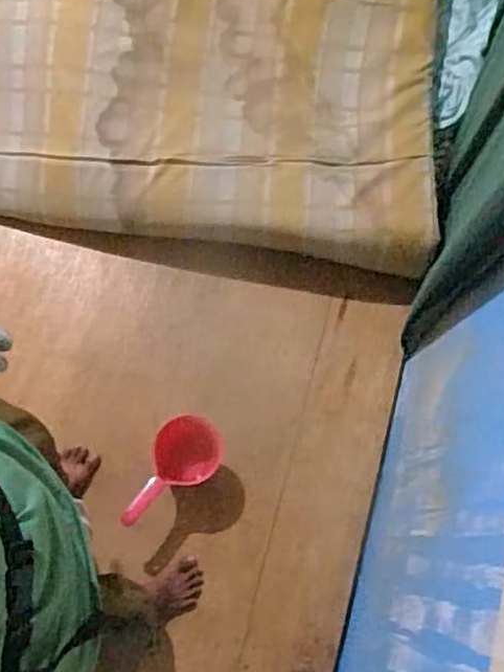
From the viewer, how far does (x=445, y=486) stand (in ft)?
3.73

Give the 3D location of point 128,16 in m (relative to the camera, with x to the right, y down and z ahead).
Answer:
(-0.300, -0.758, 1.576)

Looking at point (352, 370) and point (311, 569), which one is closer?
point (311, 569)

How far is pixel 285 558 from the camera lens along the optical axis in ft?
4.83

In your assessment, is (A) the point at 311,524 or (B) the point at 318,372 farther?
(B) the point at 318,372

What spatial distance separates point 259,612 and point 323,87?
1.27 m

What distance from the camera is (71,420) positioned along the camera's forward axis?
1573 millimetres

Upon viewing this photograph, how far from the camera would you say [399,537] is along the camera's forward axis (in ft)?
4.21

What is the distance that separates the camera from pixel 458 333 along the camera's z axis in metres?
1.29

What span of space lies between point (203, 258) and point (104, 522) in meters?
0.72

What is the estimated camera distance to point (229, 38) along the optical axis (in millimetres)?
1659

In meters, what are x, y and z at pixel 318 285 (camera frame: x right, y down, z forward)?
(0.163, -0.127, 1.724)

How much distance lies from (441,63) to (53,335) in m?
1.22

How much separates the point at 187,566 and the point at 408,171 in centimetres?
103.7

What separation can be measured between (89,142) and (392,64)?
0.78m

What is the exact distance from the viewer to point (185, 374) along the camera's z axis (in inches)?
63.63

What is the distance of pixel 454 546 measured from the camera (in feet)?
3.39

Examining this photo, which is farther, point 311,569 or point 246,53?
point 246,53

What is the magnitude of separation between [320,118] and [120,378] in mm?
802

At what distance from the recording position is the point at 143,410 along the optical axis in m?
1.58

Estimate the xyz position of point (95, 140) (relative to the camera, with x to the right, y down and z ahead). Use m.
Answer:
(-0.374, -0.460, 1.549)
